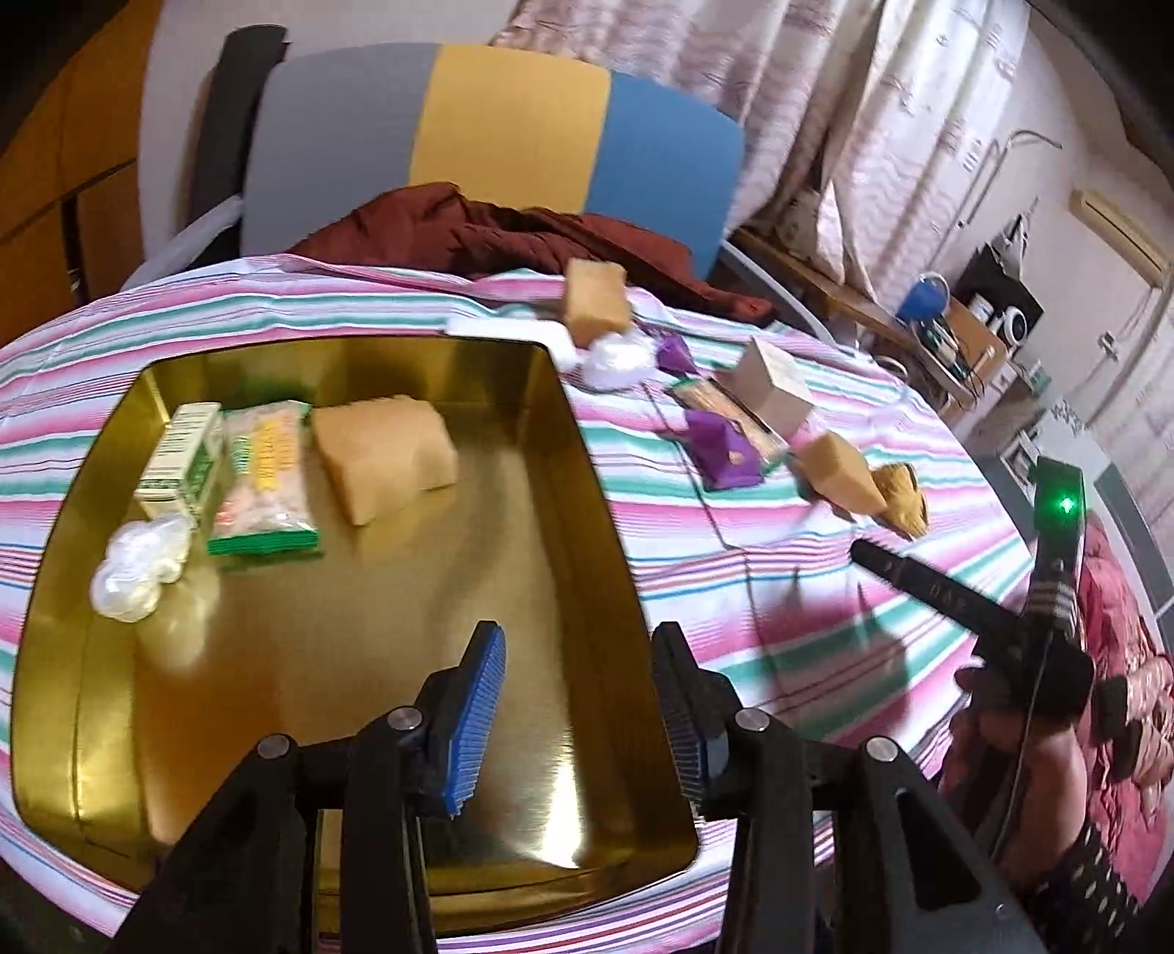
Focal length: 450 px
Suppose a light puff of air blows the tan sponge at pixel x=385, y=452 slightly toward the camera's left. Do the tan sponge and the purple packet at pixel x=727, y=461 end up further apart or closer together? Further apart
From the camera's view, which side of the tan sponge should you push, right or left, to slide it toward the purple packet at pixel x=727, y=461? Left
